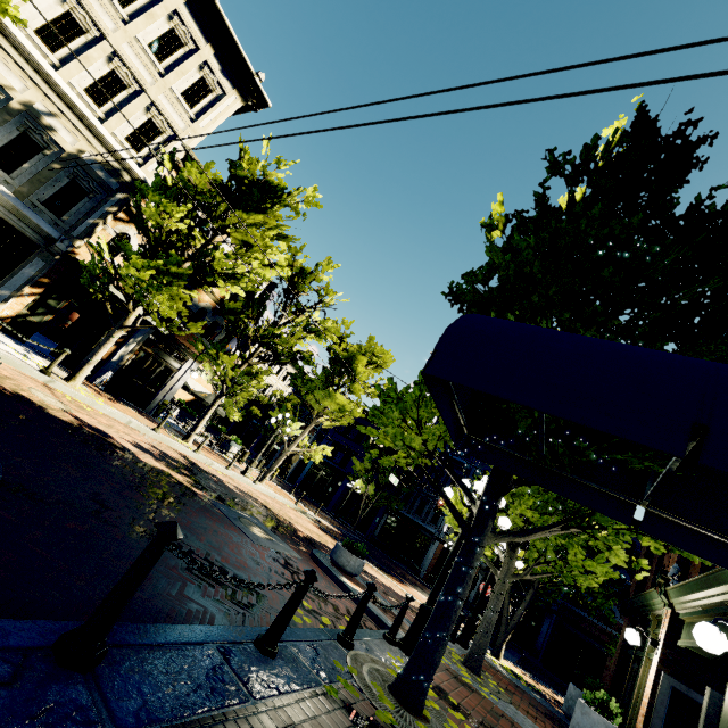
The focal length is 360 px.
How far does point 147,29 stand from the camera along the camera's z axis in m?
13.2

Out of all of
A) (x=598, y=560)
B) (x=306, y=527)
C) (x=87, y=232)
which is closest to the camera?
(x=598, y=560)

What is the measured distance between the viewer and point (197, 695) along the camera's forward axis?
8.38 feet

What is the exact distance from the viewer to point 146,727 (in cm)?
208

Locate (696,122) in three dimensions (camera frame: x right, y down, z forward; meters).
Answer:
(5.49, -3.99, 6.00)

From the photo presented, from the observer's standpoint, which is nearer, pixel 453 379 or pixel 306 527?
pixel 453 379

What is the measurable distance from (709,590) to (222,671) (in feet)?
25.7

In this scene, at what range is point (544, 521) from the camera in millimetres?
8891

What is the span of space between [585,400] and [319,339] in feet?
50.7

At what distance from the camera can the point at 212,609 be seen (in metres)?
4.15

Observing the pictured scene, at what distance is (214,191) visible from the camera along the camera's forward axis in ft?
37.4

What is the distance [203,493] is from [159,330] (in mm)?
8042

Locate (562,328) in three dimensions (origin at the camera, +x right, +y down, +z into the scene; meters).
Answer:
(2.73, -0.49, 5.01)

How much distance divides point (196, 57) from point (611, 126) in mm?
15492

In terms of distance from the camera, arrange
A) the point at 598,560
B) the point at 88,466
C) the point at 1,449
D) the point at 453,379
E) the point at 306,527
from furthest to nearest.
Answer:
the point at 306,527, the point at 598,560, the point at 88,466, the point at 1,449, the point at 453,379

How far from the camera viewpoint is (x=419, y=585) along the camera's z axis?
23.6 meters

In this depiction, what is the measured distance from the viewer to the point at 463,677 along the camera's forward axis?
770 centimetres

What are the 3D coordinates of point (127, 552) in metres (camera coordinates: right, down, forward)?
(-2.70, 2.15, 4.16)

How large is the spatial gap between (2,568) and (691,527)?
6.02 meters

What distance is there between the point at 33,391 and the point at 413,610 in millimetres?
13106

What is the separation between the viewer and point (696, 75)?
2328 mm

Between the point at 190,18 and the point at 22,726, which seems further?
the point at 190,18

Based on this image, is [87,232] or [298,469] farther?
[298,469]
